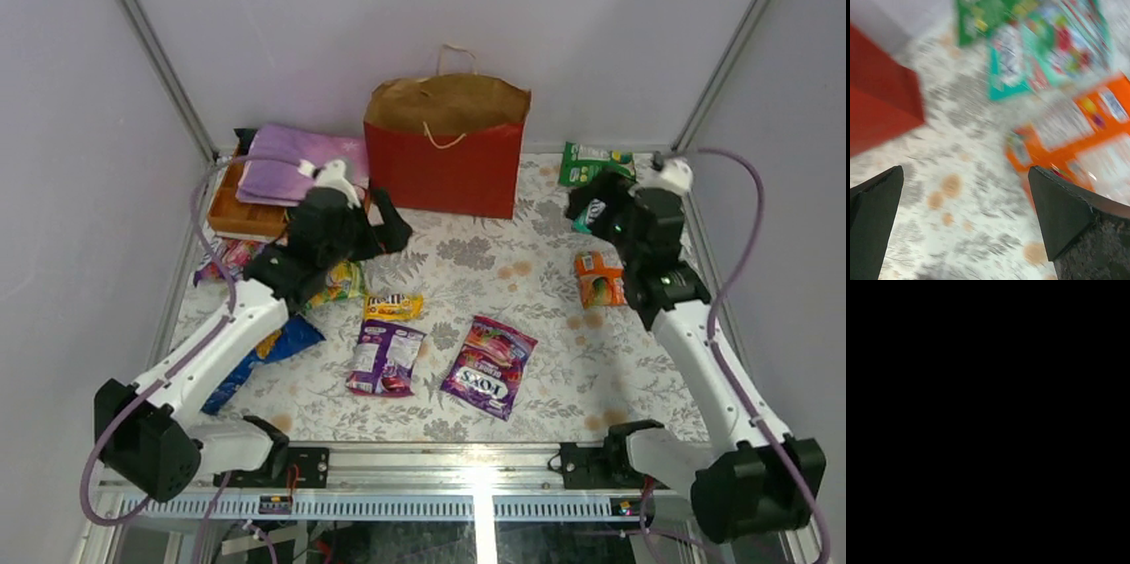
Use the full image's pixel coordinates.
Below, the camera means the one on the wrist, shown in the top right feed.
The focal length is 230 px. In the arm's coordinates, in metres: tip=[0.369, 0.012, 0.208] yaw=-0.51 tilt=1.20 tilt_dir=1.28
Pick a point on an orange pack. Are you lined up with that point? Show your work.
Orange pack: pixel (1093, 137)
Spot straight below the gripper: (1037, 188)
Error right in the image ≈ 0.077 m
Error up in the image ≈ 0.057 m
Image right, in the arm's axes = (cos(yaw), sin(yaw)) = (cos(-0.51), sin(-0.51)) = (0.873, -0.488)
Image up, in the arm's axes = (-sin(yaw), cos(yaw)) = (0.488, 0.873)
Move = error right × image right + error up × image up = 0.077 × (0.873, -0.488) + 0.057 × (0.488, 0.873) = (0.095, 0.012) m
Target = tip + move = (0.369, 0.012) + (0.095, 0.012) = (0.464, 0.024) m
Distance to move = √(0.095² + 0.012²) = 0.096 m
Lined up (within 0.02 m)? 0.096 ≥ 0.02, so no
